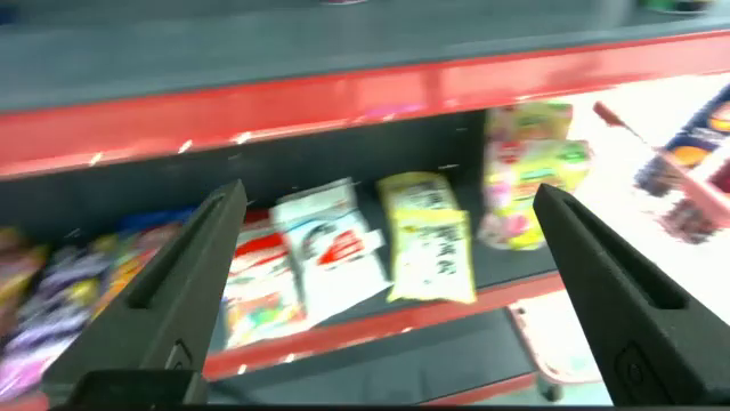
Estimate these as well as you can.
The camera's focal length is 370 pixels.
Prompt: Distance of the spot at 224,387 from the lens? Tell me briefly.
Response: I'd estimate 0.880m.

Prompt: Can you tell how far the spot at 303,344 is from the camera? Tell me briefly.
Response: Somewhere near 0.581m.

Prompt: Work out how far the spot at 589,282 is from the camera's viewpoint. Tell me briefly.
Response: 0.099m, roughly.

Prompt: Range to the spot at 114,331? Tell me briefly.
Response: I'd say 0.071m.

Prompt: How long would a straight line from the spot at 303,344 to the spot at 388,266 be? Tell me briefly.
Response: Estimated: 0.187m.

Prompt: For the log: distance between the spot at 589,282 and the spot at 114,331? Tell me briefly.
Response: Looks like 0.111m.

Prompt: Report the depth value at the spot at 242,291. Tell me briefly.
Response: Maybe 0.584m.

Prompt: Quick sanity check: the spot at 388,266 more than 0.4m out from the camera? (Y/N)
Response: Y

